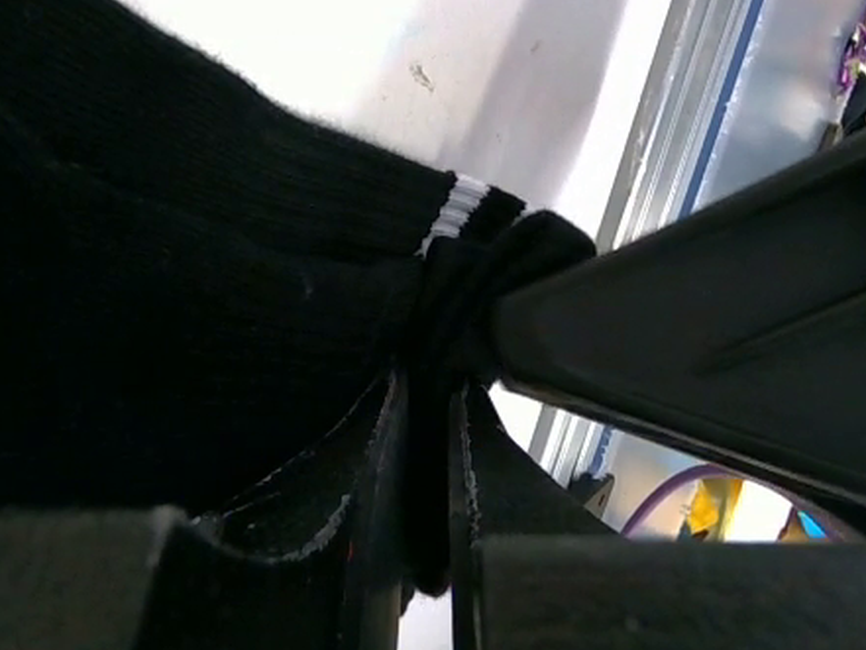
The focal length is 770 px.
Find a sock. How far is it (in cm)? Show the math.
Position in the image: (120, 99)
Edges: (93, 174), (170, 37)
Size in pixels = √((170 - 93)² + (174 - 37)²) = 157 px
Physical size ≈ 1.7 cm
Distance from the camera = focal length · physical size / size in pixels = 770 · 1.7 / 157 = 8.3 cm
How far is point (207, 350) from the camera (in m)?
0.10
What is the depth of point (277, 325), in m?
0.11
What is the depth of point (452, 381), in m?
0.14
